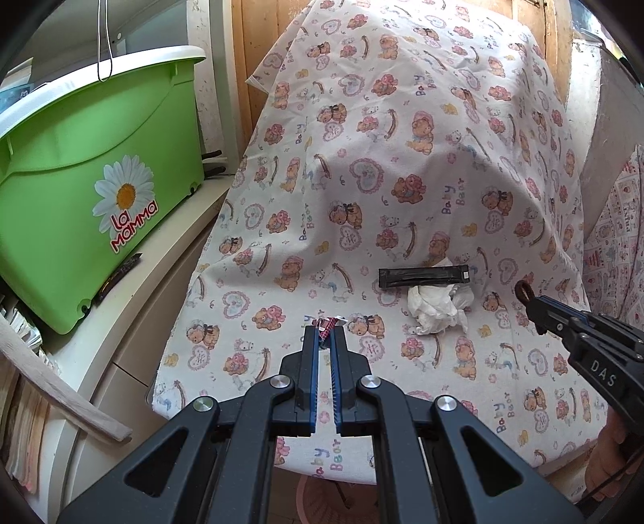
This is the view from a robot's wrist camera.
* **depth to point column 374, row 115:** 8.6 inches.
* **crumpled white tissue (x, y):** column 437, row 306
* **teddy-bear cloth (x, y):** column 403, row 169
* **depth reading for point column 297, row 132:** 11.2 inches.
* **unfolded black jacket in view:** No.
